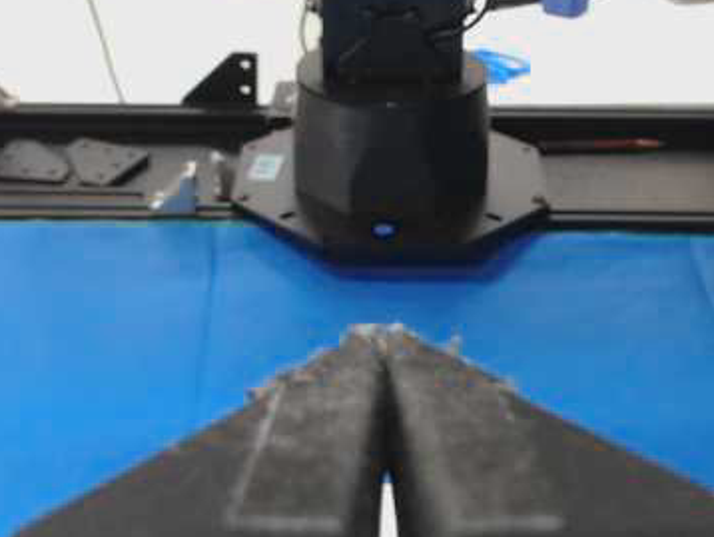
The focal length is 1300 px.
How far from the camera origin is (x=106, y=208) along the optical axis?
0.88 m

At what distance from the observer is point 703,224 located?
85.0 centimetres

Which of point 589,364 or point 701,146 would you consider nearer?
point 589,364

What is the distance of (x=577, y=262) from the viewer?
80.2 cm

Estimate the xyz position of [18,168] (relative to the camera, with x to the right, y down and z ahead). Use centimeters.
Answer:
(-24.2, -7.1, 93.1)

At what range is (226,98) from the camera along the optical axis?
1.00m

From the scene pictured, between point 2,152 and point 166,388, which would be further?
point 2,152

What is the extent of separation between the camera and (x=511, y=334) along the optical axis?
728 mm

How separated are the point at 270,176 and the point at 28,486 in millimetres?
786

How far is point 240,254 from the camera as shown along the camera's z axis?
814mm

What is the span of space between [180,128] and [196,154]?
2.9cm

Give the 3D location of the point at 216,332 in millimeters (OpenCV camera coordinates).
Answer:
(-79, 36, 732)

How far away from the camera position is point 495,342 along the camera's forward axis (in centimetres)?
72.1

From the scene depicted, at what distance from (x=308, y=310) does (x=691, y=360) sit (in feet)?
0.71

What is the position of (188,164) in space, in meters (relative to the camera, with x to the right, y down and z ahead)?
(-0.121, -0.075, 0.937)

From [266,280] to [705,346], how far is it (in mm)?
259

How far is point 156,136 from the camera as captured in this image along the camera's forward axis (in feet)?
3.20

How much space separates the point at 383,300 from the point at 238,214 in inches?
5.81

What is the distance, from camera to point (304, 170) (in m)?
0.84

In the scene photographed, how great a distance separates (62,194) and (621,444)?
822mm

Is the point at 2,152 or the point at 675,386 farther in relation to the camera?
the point at 2,152
